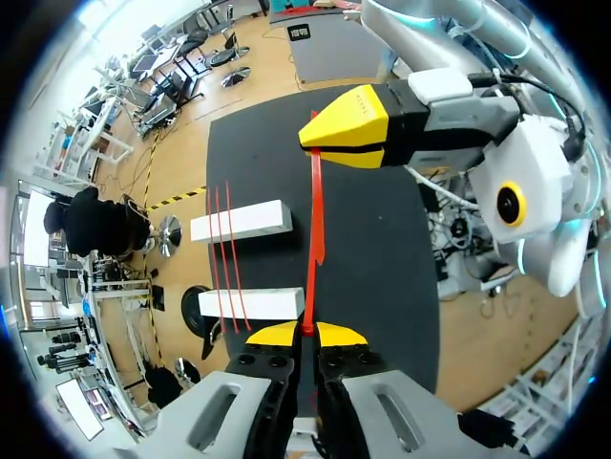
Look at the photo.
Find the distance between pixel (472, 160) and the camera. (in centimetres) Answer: It's roughly 10.8 centimetres from the lens.
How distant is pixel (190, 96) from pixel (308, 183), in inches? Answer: 96.4 inches or so.
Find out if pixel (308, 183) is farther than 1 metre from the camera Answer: no
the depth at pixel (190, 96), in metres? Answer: Roughly 1.727 metres.
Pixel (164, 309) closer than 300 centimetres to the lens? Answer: yes
